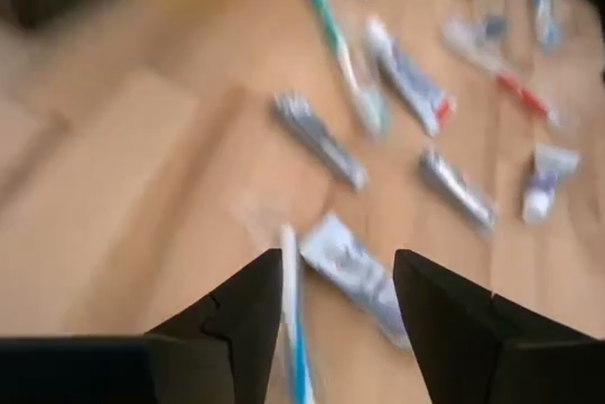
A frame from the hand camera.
Relative to my fingertips, how far to the side is the blue-marked toothbrush seen at [294, 324] (cm)? Positive means right.
=> -1.7
Looking down the gripper's axis, how far ahead of the tips is the blue-marked toothbrush seen at [294, 324] (cm)?
=> 5.4
Quick one: gripper-relative move to the white tube seen at [348, 269], all three components (cm)? Count right and up and forward as positive.
=> 1.2, -4.7, 8.1
Give the vertical distance between the gripper's pointing direction and the blue-marked toothbrush seen at [294, 324] in the hand-mounted camera view. Report lengths in cm. Positive means up.
=> -6.3
